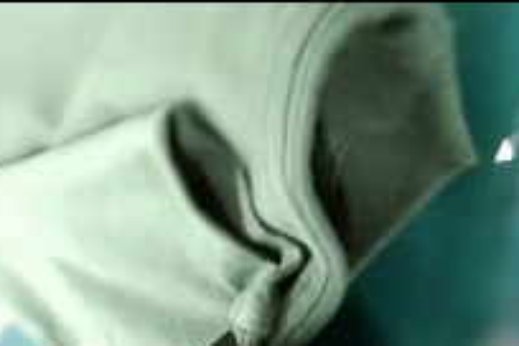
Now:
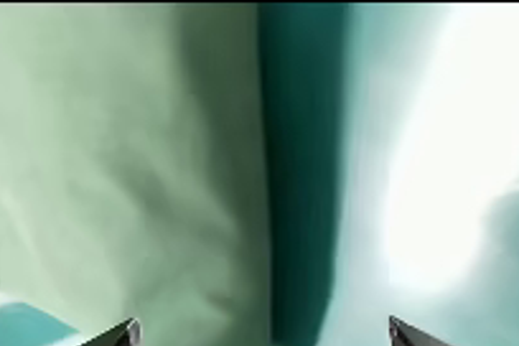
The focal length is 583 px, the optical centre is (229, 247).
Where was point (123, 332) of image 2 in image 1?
on the gripper
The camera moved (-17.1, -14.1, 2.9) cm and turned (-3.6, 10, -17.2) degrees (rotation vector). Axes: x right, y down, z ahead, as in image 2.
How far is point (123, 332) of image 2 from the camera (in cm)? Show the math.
Match in image 1: it moves with the camera, so can't triangulate
Estimated depth ≈ 15.8 cm
